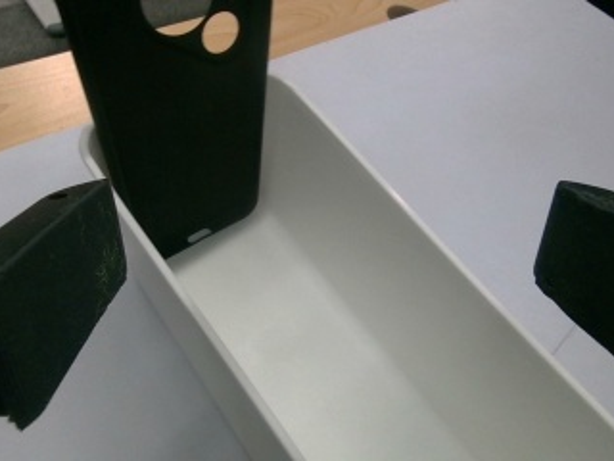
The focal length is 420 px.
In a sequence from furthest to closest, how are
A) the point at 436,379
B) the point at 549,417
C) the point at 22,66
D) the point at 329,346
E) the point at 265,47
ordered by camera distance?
the point at 22,66, the point at 329,346, the point at 436,379, the point at 265,47, the point at 549,417

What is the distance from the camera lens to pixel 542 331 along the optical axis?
0.867 ft

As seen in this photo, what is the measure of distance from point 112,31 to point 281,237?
5.77 inches

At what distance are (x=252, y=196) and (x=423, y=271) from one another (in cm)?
11.4

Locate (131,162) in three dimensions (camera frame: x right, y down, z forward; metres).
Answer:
(-0.073, -0.028, 0.173)

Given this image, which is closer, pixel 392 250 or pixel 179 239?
pixel 392 250

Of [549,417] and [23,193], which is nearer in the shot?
[549,417]

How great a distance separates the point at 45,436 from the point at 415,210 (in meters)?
0.25

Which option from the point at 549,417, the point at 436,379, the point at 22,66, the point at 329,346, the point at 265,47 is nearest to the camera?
the point at 549,417

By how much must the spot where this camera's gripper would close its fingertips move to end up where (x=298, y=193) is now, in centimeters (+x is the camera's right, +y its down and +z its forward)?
(-0.8, -1.6, 11.9)

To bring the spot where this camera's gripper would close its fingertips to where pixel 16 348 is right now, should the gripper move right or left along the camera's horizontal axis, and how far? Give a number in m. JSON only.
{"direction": "left", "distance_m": 0.045}

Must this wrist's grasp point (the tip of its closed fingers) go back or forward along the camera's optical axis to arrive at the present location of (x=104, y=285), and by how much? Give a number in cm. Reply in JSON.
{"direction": "back", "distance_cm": 2.5}

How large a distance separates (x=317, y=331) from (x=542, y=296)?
159mm

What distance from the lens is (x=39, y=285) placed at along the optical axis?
63mm

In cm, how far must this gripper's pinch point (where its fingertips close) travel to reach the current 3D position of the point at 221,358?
5.4

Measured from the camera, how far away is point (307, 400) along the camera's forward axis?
211 mm

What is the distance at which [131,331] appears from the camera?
212 mm

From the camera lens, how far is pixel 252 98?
0.639ft

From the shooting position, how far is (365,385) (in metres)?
0.22

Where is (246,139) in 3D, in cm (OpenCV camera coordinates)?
(-3.1, -4.6, 21.1)

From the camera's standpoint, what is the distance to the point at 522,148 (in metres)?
0.36

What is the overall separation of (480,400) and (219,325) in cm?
13.2

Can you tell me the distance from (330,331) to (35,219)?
184 mm

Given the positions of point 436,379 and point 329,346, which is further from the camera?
point 329,346

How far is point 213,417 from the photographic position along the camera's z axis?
199 mm

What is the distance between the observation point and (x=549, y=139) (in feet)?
1.22

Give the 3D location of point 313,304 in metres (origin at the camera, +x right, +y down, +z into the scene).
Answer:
(0.004, 0.042, 0.240)
